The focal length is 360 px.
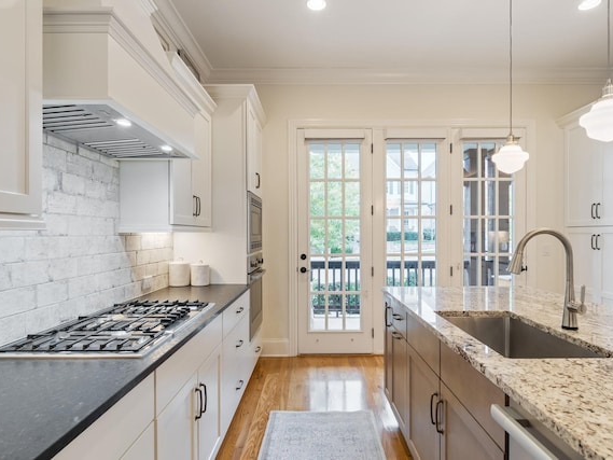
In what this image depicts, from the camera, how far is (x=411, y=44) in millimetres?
3141

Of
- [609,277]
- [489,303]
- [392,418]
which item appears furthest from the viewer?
[609,277]

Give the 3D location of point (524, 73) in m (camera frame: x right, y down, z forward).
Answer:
(2.22, -1.59, 3.62)

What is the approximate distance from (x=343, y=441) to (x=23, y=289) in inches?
74.0

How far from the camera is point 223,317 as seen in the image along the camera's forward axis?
6.97 feet

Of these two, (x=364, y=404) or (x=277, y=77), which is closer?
(x=364, y=404)

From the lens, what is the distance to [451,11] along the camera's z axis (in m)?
2.67

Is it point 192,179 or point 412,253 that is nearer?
point 192,179

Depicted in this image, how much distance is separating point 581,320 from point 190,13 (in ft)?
10.2

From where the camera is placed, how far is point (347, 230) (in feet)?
12.2

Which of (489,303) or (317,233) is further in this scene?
(317,233)

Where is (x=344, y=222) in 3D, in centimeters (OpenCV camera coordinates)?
(39, -8, 371)

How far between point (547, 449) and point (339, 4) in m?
2.81

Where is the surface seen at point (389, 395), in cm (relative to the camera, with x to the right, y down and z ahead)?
(56, 111, 240)

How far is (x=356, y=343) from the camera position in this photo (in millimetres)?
3703

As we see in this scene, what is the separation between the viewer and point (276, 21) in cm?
281

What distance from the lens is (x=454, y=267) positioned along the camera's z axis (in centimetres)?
369

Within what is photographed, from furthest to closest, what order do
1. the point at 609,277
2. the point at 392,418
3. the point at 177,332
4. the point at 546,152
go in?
the point at 546,152
the point at 609,277
the point at 392,418
the point at 177,332

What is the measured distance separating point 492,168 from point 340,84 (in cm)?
179

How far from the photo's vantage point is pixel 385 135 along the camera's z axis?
3668 millimetres

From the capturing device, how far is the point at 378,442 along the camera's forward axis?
7.17 feet

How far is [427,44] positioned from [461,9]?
0.50 meters

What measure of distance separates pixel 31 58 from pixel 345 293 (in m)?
3.15
